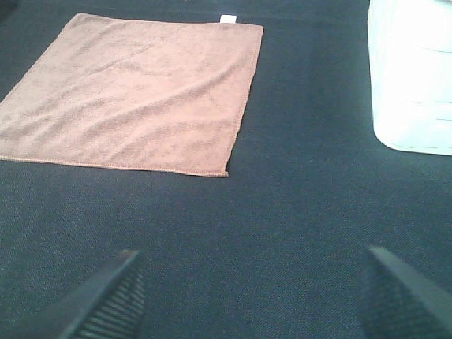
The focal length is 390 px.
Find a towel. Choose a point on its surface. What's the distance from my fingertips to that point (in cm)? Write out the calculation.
Where the fingertips would meet: pixel (249, 278), depth ≈ 12.0 cm
Towel: pixel (130, 91), depth ≈ 55.3 cm
Forward = object depth - fingertip depth = 55.3 - 12.0 = 43.3 cm
Right of the fingertips ≈ -16.5 cm
Down from the fingertips ≈ -14.9 cm
Total distance = √(forward² + right² + down²) = √(43.3² + (-16.5)² + (-14.9)²) = 48.7 cm
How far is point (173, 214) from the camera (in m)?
0.423
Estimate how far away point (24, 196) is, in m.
0.442
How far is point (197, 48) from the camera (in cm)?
61.5
